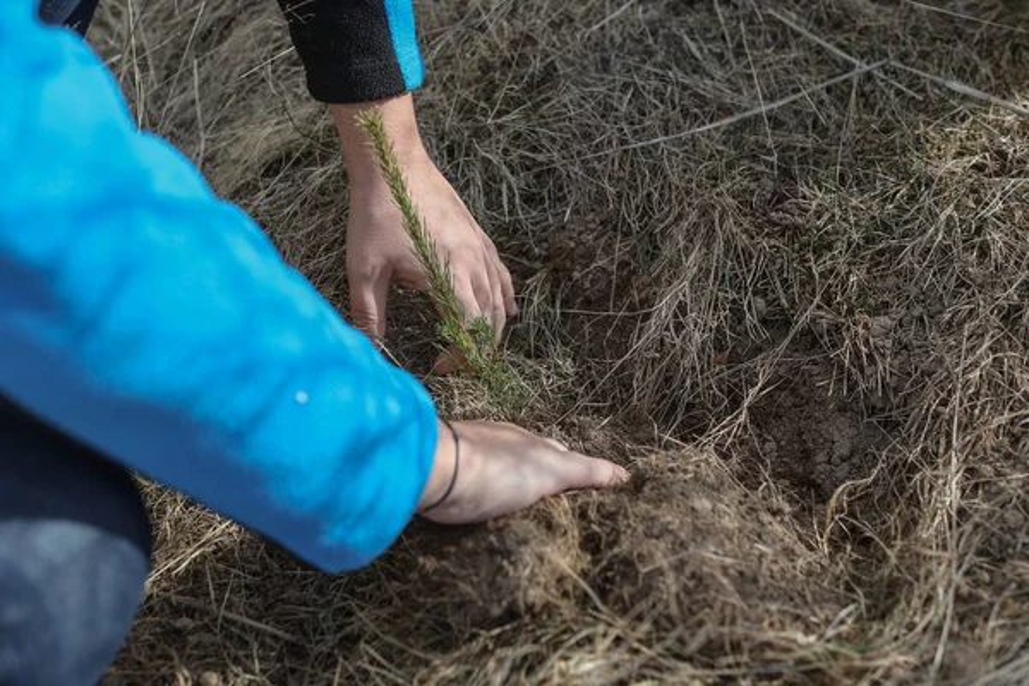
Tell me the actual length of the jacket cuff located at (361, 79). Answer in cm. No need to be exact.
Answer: 10 cm
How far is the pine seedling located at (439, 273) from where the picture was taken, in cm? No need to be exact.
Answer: 111 cm
